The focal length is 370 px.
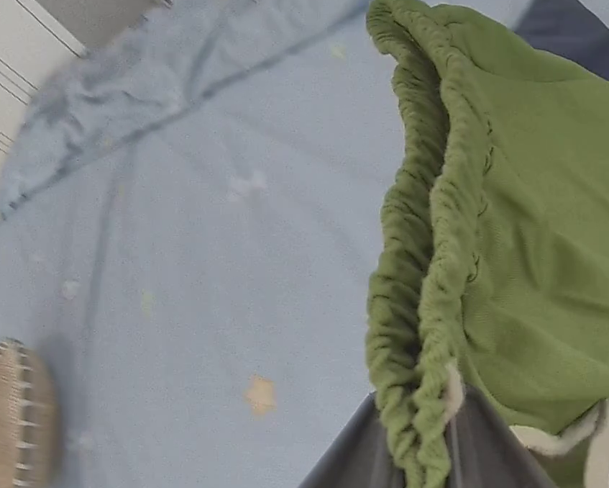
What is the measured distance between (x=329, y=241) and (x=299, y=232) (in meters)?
0.040

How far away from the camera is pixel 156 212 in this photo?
1.825 ft

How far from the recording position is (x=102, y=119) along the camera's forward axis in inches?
28.87

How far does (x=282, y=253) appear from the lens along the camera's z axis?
403 millimetres

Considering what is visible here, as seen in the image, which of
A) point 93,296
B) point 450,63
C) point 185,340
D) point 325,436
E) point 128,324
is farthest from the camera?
point 93,296

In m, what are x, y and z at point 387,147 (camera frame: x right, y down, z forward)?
(0.085, -0.101, 0.377)

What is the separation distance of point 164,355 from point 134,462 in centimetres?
14.0

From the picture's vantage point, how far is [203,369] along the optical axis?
410mm

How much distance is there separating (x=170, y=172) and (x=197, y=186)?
8.3cm

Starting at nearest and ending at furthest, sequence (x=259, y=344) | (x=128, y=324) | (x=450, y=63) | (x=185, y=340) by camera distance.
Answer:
(x=450, y=63), (x=259, y=344), (x=185, y=340), (x=128, y=324)

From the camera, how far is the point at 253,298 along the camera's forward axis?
404 mm

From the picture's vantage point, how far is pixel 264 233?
42.6 cm

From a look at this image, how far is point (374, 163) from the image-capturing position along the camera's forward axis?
14.88 inches

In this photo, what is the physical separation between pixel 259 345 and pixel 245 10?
512 mm

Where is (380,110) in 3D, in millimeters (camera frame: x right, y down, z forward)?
(82, -151, 400)

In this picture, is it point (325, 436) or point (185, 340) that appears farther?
point (185, 340)

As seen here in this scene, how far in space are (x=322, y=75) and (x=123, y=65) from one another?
527 millimetres

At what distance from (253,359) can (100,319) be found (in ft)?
0.990

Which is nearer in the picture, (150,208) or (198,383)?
(198,383)

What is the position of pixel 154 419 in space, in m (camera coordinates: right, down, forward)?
(-0.183, 0.203, 0.428)

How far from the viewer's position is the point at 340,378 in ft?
1.060

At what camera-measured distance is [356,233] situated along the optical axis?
1.188 ft

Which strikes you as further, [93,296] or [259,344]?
[93,296]
